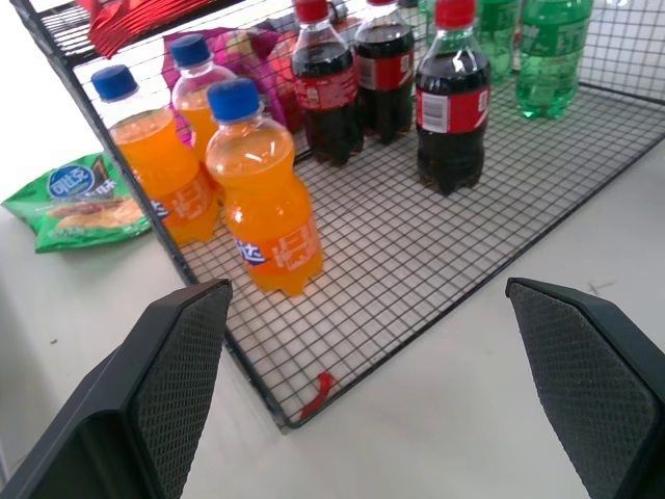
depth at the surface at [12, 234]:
45.8 cm
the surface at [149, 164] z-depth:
31.9 cm
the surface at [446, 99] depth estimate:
31.1 cm
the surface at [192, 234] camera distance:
38.1 cm
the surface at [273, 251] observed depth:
28.6 cm
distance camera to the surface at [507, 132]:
43.4 cm
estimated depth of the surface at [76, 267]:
40.0 cm
